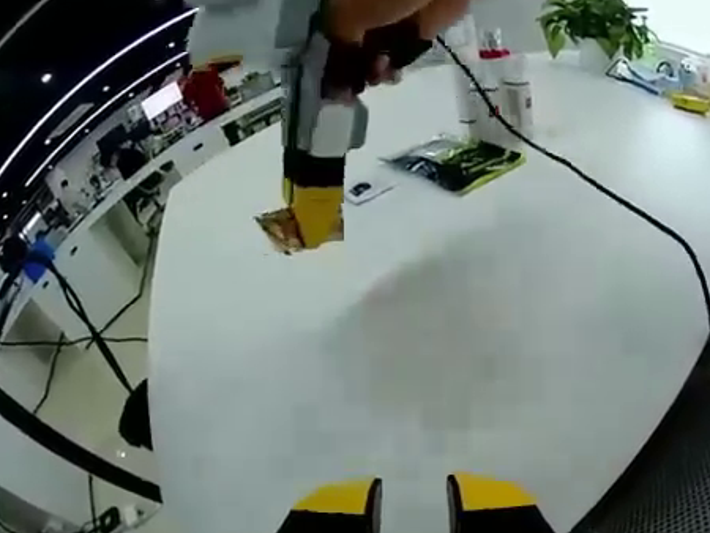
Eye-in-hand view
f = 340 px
Between the dark green packet at column 461, row 163 and point column 456, row 423, how far is it? Use mm.
Answer: 308
Give the depth of the dark green packet at column 461, row 163 relative to the camera. Use mm.
Answer: 372
Tell me the distance from the camera to point column 168, row 297. Use mm.
Answer: 385
For this image, determine the depth of the small gold sachet at column 281, row 231. Use mm.
Answer: 209
What's the z-distance of point column 303, row 238 from the camera? Use mm.
Answer: 210
Where along the depth axis is the white table at column 488, row 352, counting from the camera? Use mm.
Answer: 183
